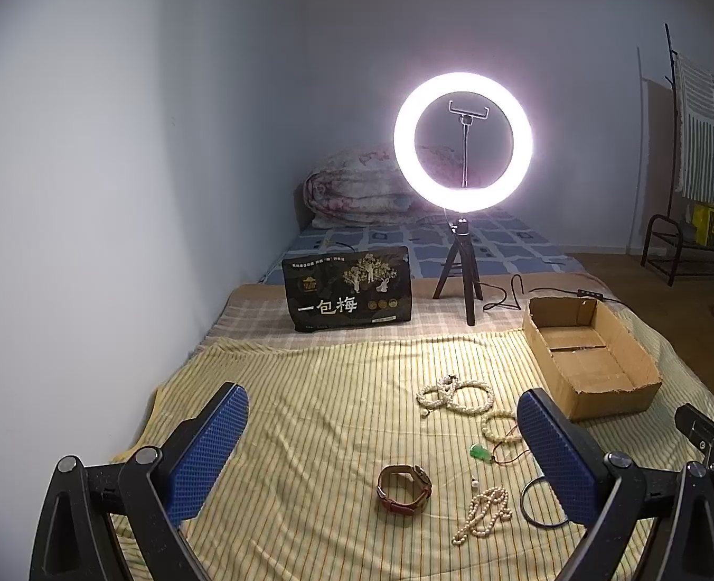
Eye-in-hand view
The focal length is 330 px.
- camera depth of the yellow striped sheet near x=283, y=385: 0.482 meters
